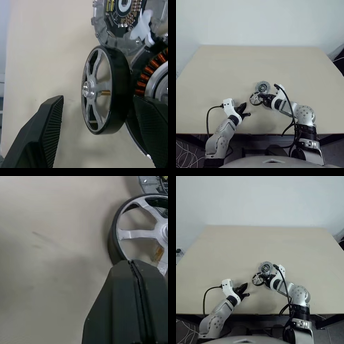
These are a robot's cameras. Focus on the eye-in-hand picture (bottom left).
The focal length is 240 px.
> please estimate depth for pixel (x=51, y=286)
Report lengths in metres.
Approx. 0.122 m.
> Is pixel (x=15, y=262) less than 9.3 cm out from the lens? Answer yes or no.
No.
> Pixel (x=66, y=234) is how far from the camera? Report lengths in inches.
Approx. 5.6 in.
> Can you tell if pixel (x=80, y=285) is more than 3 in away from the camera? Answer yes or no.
Yes.
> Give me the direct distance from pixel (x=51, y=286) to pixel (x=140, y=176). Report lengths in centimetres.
Approx. 11.8 cm.
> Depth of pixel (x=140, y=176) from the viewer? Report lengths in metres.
Approx. 0.185 m.
